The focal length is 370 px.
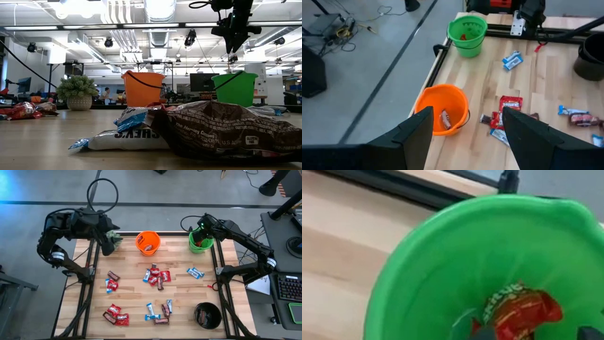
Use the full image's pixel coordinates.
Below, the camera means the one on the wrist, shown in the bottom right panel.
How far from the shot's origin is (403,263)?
0.21m

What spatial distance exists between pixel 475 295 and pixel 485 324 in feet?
0.10

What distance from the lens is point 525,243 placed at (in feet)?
0.84

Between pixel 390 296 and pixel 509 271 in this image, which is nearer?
pixel 390 296

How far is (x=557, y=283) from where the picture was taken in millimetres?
275

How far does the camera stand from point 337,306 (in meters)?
0.34

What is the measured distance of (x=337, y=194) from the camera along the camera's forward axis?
366mm

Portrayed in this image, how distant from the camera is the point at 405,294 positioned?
22.5 cm

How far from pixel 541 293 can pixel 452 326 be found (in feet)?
0.27

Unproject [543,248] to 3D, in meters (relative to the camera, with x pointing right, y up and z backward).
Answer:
(0.064, 0.005, -0.254)

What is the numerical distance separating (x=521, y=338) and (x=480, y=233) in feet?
0.31

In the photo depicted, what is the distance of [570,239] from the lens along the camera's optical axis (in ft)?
0.76

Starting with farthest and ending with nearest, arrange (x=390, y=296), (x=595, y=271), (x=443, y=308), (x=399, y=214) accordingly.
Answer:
(x=399, y=214) → (x=443, y=308) → (x=595, y=271) → (x=390, y=296)

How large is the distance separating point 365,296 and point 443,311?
0.277 feet

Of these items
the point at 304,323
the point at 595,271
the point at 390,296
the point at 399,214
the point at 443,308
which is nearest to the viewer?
the point at 390,296

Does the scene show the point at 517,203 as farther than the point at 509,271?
No

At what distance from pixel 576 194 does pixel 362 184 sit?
1.08m

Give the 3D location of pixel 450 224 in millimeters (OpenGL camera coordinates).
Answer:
(-1, 18, -222)

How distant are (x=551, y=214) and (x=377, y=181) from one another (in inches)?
7.58

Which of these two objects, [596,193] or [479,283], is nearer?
[479,283]

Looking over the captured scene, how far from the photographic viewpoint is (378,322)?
0.20 metres

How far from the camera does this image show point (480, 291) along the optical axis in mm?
314

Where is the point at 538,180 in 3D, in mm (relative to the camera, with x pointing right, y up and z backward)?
(308, 267, -1312)
